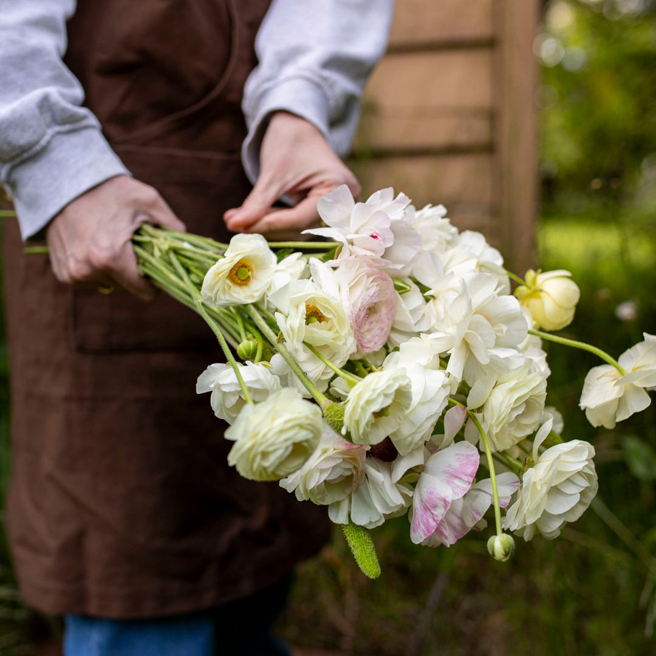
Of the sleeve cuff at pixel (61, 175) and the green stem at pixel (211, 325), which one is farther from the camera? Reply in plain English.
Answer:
The sleeve cuff is further away.
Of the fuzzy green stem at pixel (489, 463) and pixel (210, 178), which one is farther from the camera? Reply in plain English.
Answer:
Pixel (210, 178) is further away.
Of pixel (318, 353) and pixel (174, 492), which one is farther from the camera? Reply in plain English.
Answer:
Pixel (174, 492) is further away.
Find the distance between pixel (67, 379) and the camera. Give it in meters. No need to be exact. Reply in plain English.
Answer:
It's roughly 1.01 metres from the lens.
